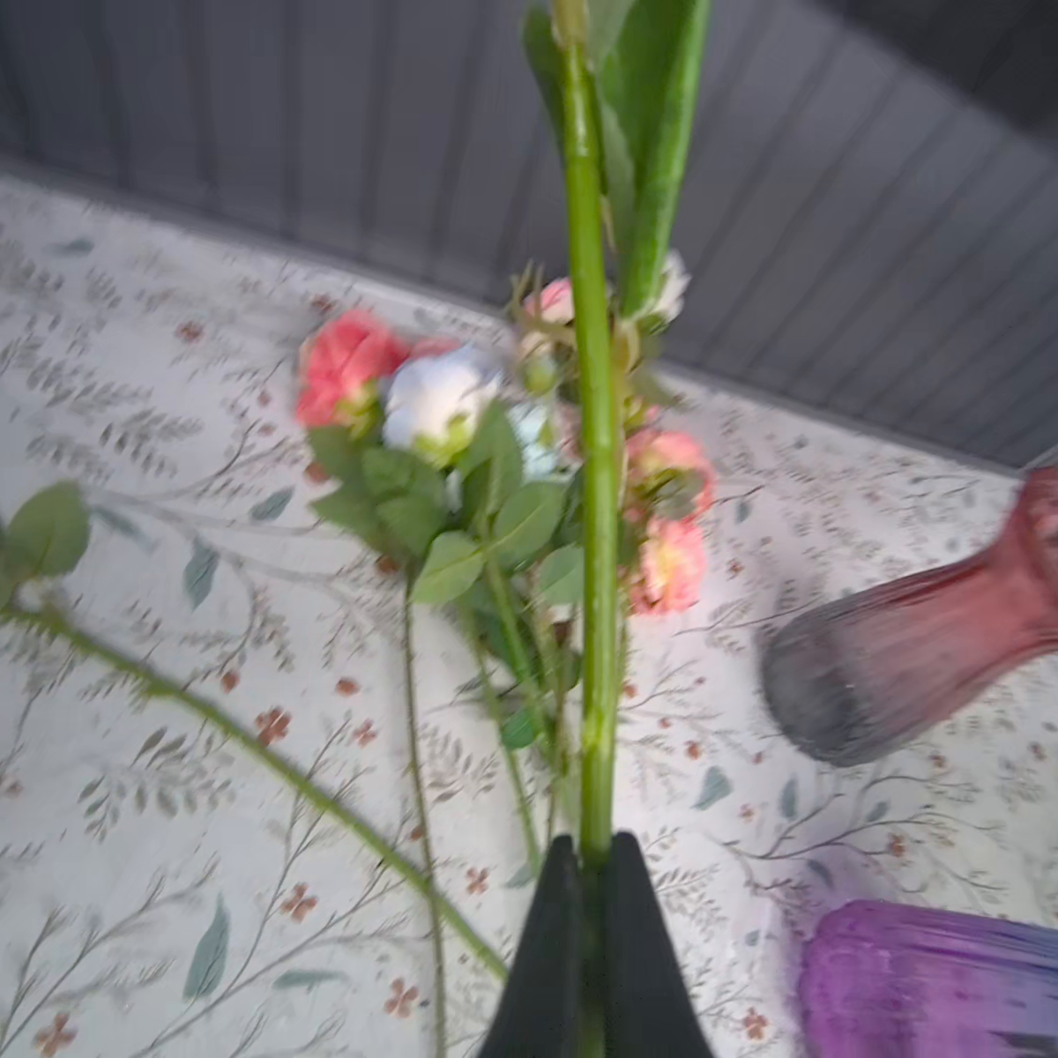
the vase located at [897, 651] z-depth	35.0cm
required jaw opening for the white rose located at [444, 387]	5.2cm
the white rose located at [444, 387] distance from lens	33.7cm
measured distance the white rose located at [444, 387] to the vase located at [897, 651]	30.1cm
